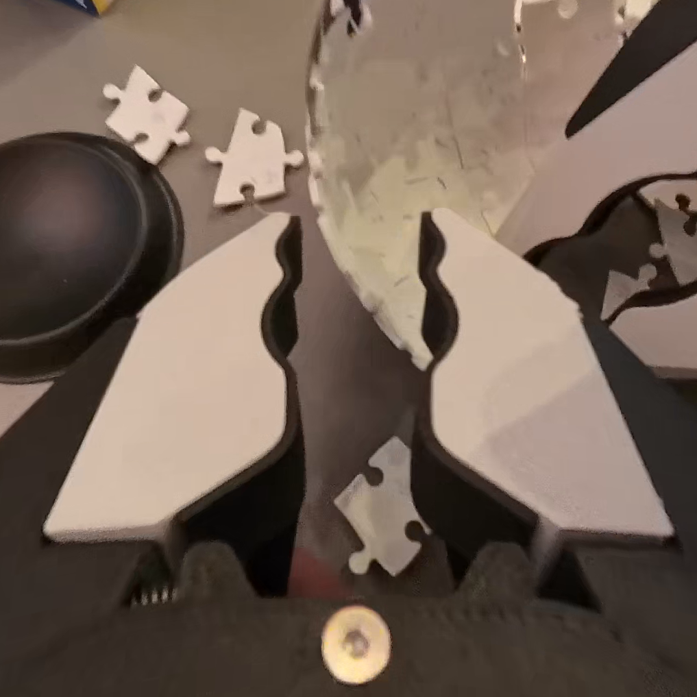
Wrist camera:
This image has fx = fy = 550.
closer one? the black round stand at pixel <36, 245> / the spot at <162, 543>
The spot at <162, 543>.
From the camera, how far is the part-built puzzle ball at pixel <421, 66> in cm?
16.6 centimetres.
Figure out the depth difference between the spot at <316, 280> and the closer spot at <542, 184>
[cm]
4.3 centimetres.
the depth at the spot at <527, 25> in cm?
16.3 centimetres.
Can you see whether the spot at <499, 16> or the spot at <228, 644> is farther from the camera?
The spot at <499, 16>.
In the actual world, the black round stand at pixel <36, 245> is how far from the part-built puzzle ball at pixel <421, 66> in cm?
13.5 centimetres.
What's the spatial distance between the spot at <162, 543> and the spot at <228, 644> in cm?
1.6 centimetres.
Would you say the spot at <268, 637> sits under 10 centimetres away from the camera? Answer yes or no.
Yes.
